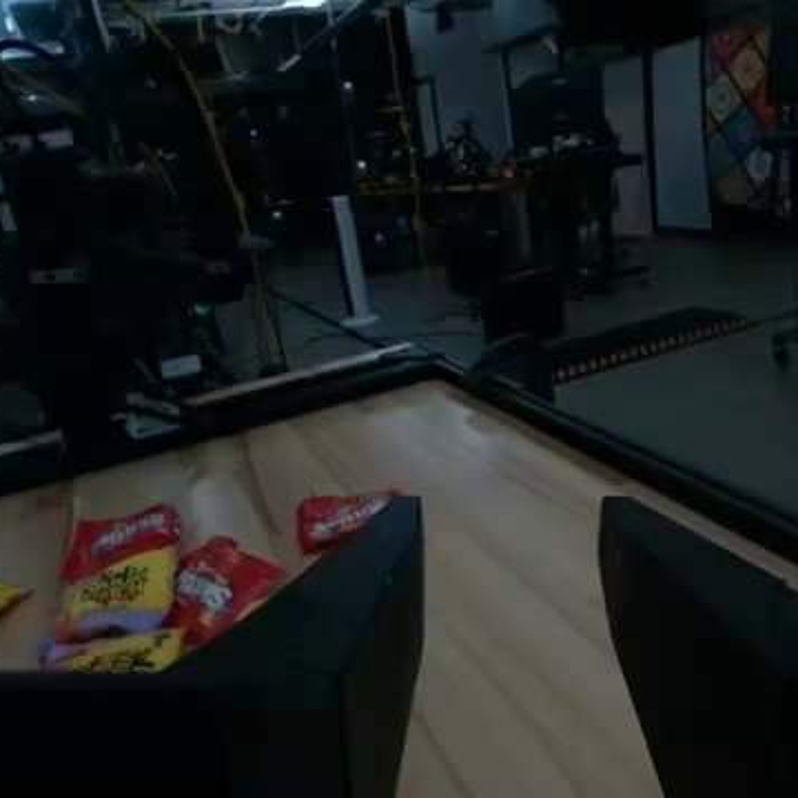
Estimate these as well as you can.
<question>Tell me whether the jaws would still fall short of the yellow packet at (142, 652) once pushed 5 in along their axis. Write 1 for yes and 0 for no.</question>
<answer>1</answer>
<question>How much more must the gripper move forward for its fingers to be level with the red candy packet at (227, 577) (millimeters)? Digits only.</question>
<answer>277</answer>
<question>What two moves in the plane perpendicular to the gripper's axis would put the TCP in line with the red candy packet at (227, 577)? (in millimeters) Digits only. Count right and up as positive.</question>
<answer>[-148, -198]</answer>
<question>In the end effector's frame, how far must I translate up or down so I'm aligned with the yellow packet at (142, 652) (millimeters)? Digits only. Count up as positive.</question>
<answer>-207</answer>
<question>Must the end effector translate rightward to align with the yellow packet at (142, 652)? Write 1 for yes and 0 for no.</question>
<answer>0</answer>
